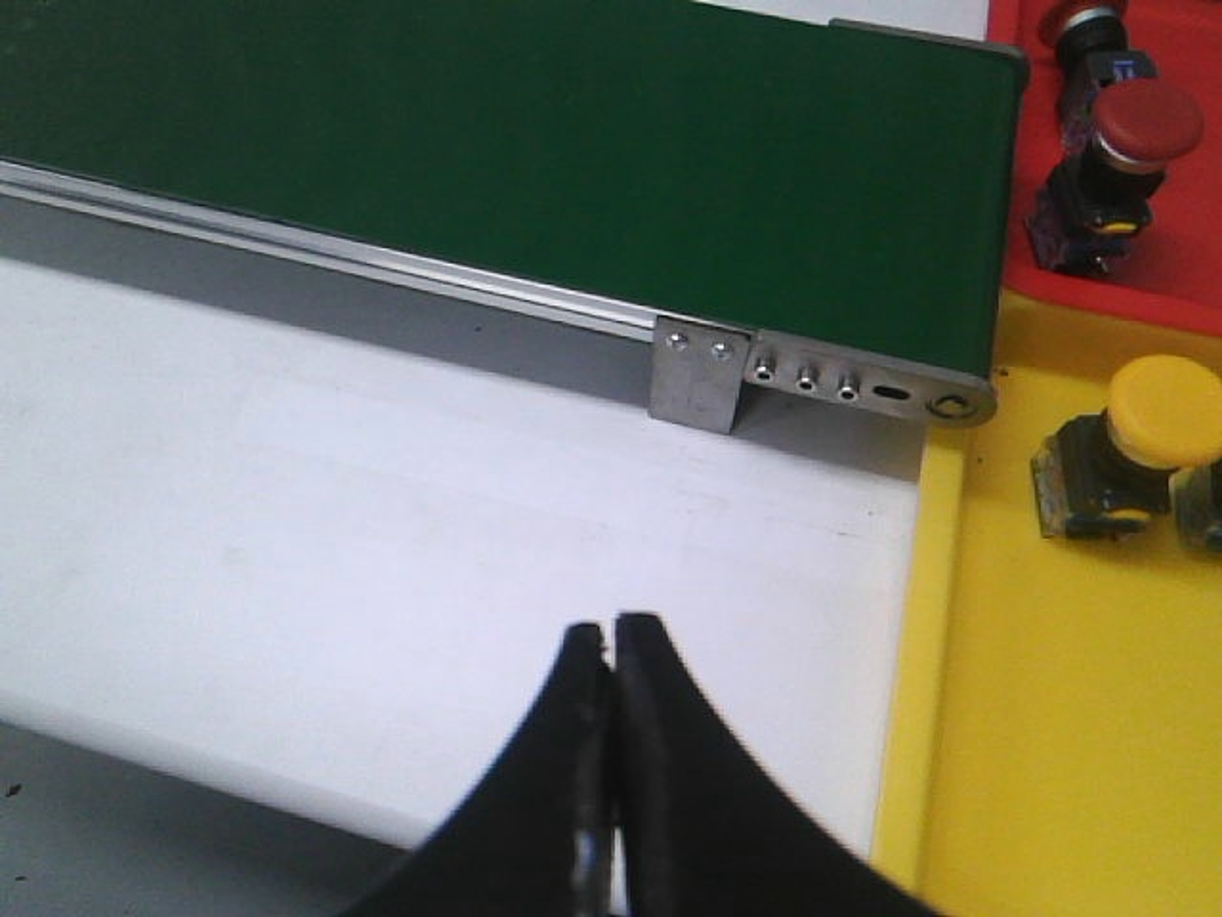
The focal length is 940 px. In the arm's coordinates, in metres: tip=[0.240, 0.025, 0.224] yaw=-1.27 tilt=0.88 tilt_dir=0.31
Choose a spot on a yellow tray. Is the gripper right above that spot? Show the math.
Yellow tray: pixel (1054, 768)
Where the gripper would land: (638, 868)
Offset right in the image ≈ 0.137 m
Offset up in the image ≈ 0.029 m
Image right, in the arm's axes = (cos(yaw), sin(yaw)) = (cos(-1.27), sin(-1.27)) = (0.296, -0.955)
Image up, in the arm's axes = (-sin(yaw), cos(yaw)) = (0.955, 0.296)
Move = offset right · image right + offset up · image up = 0.137 · (0.296, -0.955) + 0.029 · (0.955, 0.296) = (0.068, -0.122) m
Goal = tip + move = (0.240, 0.025) + (0.068, -0.122) = (0.308, -0.097) m
Length of the move = √(0.068² + (-0.122)²) = 0.140 m
Lined up (within 0.02 m)? 0.140 ≥ 0.02, so no
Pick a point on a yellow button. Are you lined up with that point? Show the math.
Yellow button: pixel (1165, 400)
Where the gripper would land: (638, 868)
Offset right in the image ≈ 0.162 m
Offset up in the image ≈ 0.120 m
Image right, in the arm's axes = (cos(yaw), sin(yaw)) = (cos(-1.27), sin(-1.27)) = (0.296, -0.955)
Image up, in the arm's axes = (-sin(yaw), cos(yaw)) = (0.955, 0.296)
Move = offset right · image right + offset up · image up = 0.162 · (0.296, -0.955) + 0.120 · (0.955, 0.296) = (0.163, -0.119) m
Goal = tip + move = (0.240, 0.025) + (0.163, -0.119) = (0.403, -0.094) m
Length of the move = √(0.163² + (-0.119)²) = 0.202 m
Lined up (within 0.02 m)? 0.202 ≥ 0.02, so no
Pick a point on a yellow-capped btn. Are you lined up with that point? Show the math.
Yellow-capped btn: pixel (1100, 472)
Where the gripper would land: (638, 868)
Offset right in the image ≈ 0.156 m
Offset up in the image ≈ 0.114 m
Image right, in the arm's axes = (cos(yaw), sin(yaw)) = (cos(-1.27), sin(-1.27)) = (0.296, -0.955)
Image up, in the arm's axes = (-sin(yaw), cos(yaw)) = (0.955, 0.296)
Move = offset right · image right + offset up · image up = 0.156 · (0.296, -0.955) + 0.114 · (0.955, 0.296) = (0.155, -0.115) m
Goal = tip + move = (0.240, 0.025) + (0.155, -0.115) = (0.395, -0.090) m
Length of the move = √(0.155² + (-0.115)²) = 0.193 m
Lined up (within 0.02 m)? 0.193 ≥ 0.02, so no
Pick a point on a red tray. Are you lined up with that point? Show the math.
Red tray: pixel (1169, 285)
Where the gripper would land: (638, 868)
Offset right in the image ≈ 0.228 m
Offset up in the image ≈ 0.220 m
Image right, in the arm's axes = (cos(yaw), sin(yaw)) = (cos(-1.27), sin(-1.27)) = (0.296, -0.955)
Image up, in the arm's axes = (-sin(yaw), cos(yaw)) = (0.955, 0.296)
Move = offset right · image right + offset up · image up = 0.228 · (0.296, -0.955) + 0.220 · (0.955, 0.296) = (0.278, -0.153) m
Goal = tip + move = (0.240, 0.025) + (0.278, -0.153) = (0.518, -0.128) m
Length of the move = √(0.278² + (-0.153)²) = 0.317 m
Lined up (within 0.02 m)? 0.317 ≥ 0.02, so no
